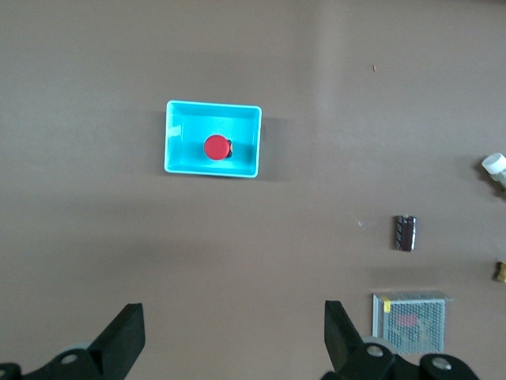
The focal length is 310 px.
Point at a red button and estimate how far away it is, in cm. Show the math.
Location: (216, 147)
Edges: (203, 147), (232, 147)
Size in pixels = 232 - 203 = 29 px
True size ~ 4.3 cm
Distance from the camera = focal length * true size / size in pixels = 310 * 4.3 / 29 = 46.0 cm
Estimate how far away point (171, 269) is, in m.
0.557
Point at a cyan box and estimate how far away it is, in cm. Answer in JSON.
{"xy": [178, 134], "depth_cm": 51.2}
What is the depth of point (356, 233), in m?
0.558
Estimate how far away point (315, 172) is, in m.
0.545
